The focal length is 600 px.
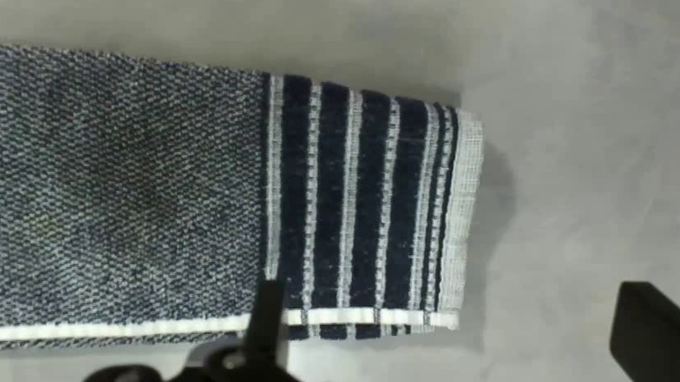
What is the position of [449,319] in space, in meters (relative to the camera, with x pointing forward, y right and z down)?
(0.313, 0.057, 0.068)

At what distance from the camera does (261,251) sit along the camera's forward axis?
0.990ft

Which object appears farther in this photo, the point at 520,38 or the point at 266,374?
the point at 520,38

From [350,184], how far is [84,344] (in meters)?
0.158

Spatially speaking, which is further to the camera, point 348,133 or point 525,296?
point 525,296

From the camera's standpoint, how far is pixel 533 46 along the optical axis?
0.338 metres

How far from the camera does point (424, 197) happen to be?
30.6cm

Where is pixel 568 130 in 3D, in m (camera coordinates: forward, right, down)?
(0.347, 0.130, -0.034)

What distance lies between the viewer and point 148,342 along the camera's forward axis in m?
0.304

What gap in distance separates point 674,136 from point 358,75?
7.67 inches

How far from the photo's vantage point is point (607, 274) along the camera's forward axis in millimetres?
361

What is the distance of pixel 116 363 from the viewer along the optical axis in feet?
1.039

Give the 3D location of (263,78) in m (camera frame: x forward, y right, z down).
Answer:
(0.294, -0.037, -0.054)

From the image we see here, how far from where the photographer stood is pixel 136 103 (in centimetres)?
28.9

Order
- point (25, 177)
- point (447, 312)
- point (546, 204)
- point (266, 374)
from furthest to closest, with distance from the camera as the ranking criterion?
point (546, 204) > point (447, 312) > point (25, 177) > point (266, 374)

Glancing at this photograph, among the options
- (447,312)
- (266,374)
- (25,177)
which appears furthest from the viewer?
(447,312)

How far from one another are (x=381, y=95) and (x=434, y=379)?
169 millimetres

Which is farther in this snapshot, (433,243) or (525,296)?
(525,296)

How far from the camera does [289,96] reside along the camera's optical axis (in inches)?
11.57

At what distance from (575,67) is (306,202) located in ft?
0.563

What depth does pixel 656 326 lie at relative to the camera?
5.41 inches

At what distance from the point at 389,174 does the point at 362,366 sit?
0.115 meters

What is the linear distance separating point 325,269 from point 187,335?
0.078 meters
